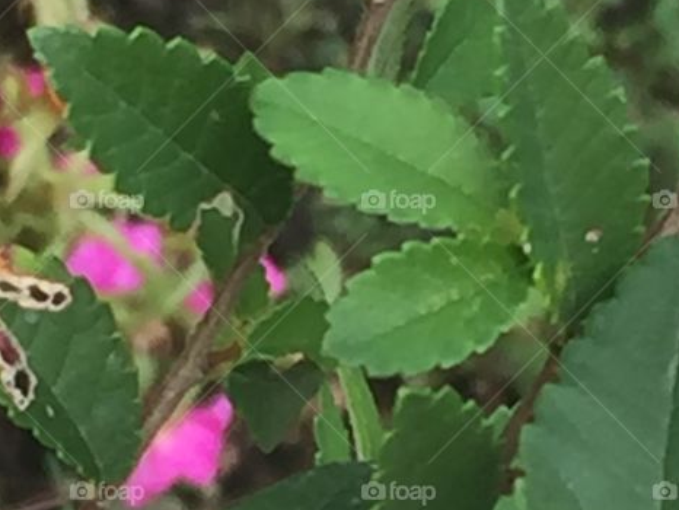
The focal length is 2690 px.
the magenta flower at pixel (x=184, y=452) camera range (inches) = 12.6
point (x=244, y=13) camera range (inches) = 15.1
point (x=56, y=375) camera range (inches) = 6.7
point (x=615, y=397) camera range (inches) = 6.0
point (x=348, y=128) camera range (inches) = 6.1
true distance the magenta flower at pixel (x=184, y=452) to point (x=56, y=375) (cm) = 15.1
